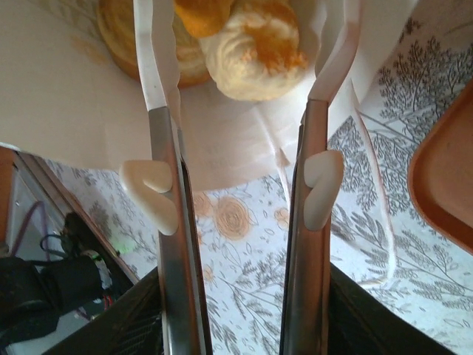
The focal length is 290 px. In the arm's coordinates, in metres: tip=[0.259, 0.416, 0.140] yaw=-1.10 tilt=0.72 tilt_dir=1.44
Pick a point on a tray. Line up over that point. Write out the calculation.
Tray: pixel (440, 169)
Spot straight below the gripper: (243, 276)
Offset right in the picture ≈ 0.050 m
Offset up in the picture ≈ 0.030 m
Picture right, in the arm's axes = (cos(yaw), sin(yaw)) = (cos(-1.10), sin(-1.10)) = (0.454, -0.891)
Picture up, in the arm's axes = (-sin(yaw), cos(yaw)) = (0.891, 0.454)
Move = offset right × picture right + offset up × picture up = 0.050 × (0.454, -0.891) + 0.030 × (0.891, 0.454) = (0.049, -0.031) m
Target = tip + move = (0.259, 0.416) + (0.049, -0.031) = (0.308, 0.385) m
Distance to move = √(0.049² + (-0.031)²) = 0.058 m
Lined up already (within 0.02 m)? 0.058 ≥ 0.02, so no
